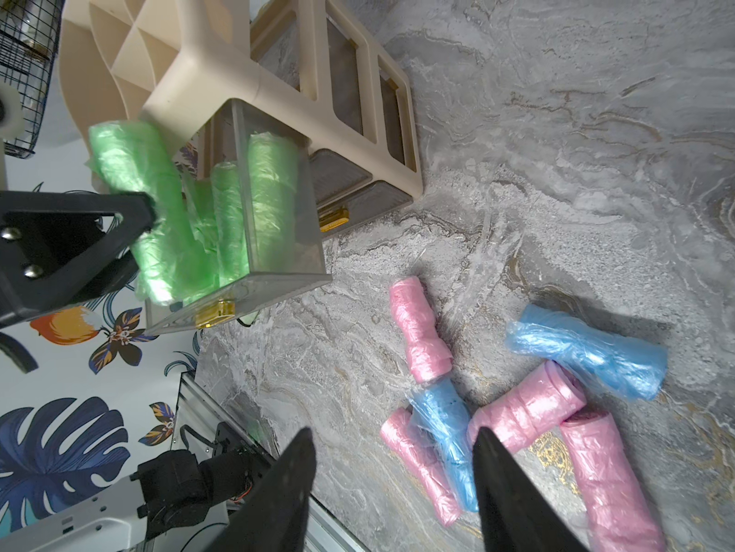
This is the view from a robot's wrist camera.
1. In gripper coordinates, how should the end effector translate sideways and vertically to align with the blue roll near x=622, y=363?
The sideways and vertical offset from the gripper's axis to the blue roll near x=622, y=363 is 158 mm to the right and 63 mm down.
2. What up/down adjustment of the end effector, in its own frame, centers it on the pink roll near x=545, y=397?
For the arm to point straight at the pink roll near x=545, y=397, its up/down shift in the gripper frame is 103 mm down.
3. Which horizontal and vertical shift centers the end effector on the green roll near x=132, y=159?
You'd go 176 mm to the left and 58 mm up.
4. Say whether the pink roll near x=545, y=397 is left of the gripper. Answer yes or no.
no
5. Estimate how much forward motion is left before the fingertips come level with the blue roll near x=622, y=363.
105 mm forward.
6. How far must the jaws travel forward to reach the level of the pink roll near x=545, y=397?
Roughly 112 mm.
